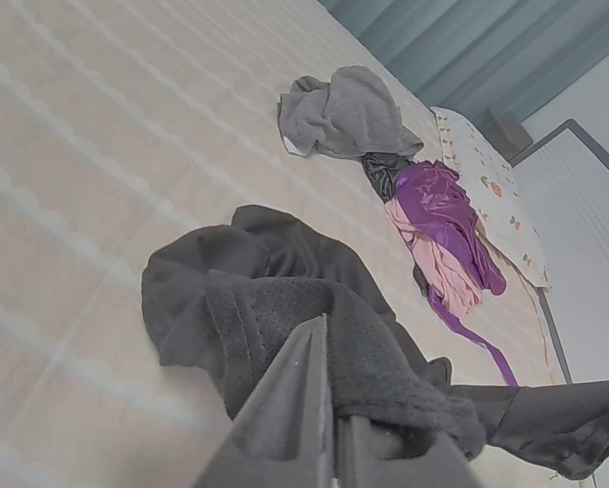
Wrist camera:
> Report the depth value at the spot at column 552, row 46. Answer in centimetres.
117.9 cm.
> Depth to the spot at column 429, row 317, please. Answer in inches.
Somewhere near 19.9 in.
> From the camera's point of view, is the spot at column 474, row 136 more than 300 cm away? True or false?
false
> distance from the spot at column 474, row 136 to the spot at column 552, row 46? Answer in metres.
0.768 m
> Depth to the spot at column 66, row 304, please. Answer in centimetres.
21.9 cm from the camera.
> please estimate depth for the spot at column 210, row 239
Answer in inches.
10.6 in or so.
